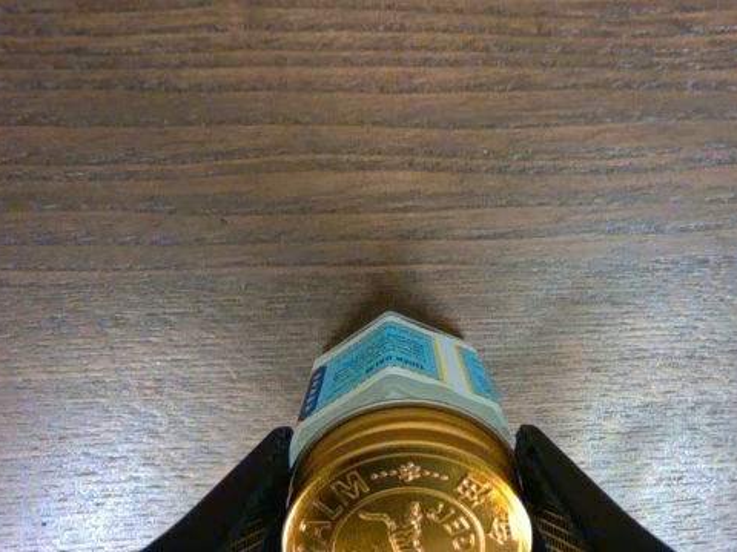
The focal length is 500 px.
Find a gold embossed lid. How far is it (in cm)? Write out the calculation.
Pixel: (404, 480)
Edges: (295, 479), (515, 479)
Size in pixels = 515 - 295 = 220 px
Real size ≈ 3.4 cm
Depth = focal length · real size / size in pixels = 500 · 3.4 / 220 = 7.7 cm
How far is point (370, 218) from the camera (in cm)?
11.8
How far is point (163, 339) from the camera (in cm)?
12.5
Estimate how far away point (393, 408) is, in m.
0.082
